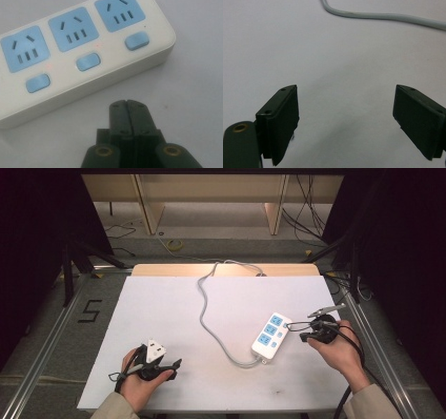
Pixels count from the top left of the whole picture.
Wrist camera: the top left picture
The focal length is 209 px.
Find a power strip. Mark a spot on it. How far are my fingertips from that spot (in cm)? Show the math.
Where the fingertips would meet: at (124, 114), depth ≈ 11.2 cm
Power strip: at (70, 55), depth ≈ 16.4 cm
Ahead = object depth - fingertip depth = 16.4 - 11.2 = 5.2 cm
Right of the fingertips ≈ -3.8 cm
Down from the fingertips ≈ -4.4 cm
Distance = sqrt(ahead^2 + right^2 + down^2) = sqrt(5.2^2 + (-3.8)^2 + (-4.4)^2) = 7.8 cm
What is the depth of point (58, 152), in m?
0.17
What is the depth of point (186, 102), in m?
0.18
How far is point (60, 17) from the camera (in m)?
0.17
